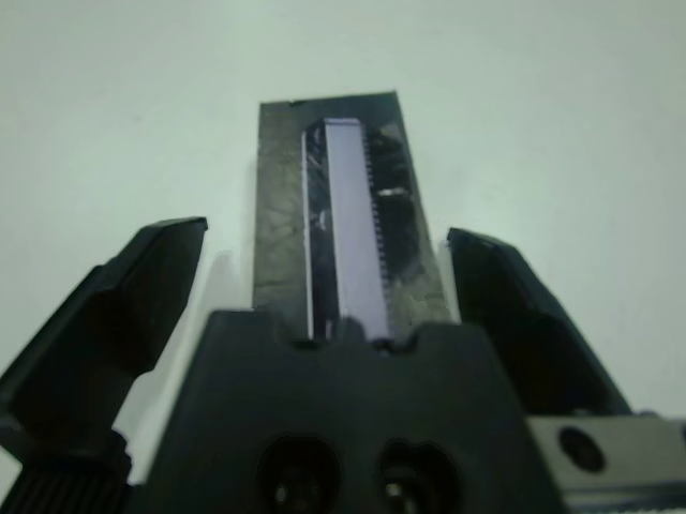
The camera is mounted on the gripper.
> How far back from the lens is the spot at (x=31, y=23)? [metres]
approximately 0.227 metres
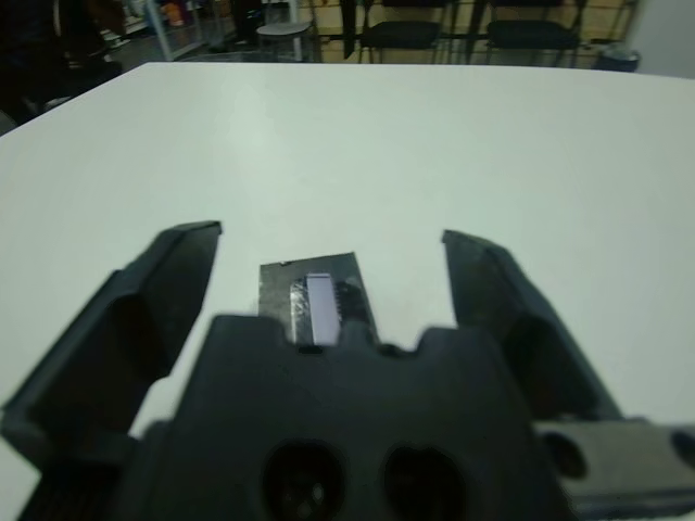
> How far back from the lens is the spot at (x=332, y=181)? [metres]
approximately 0.288 metres
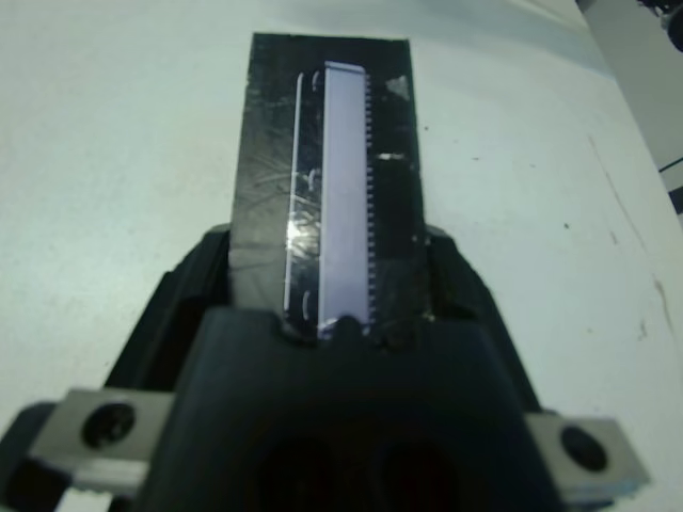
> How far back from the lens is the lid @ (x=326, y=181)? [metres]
approximately 0.099 metres
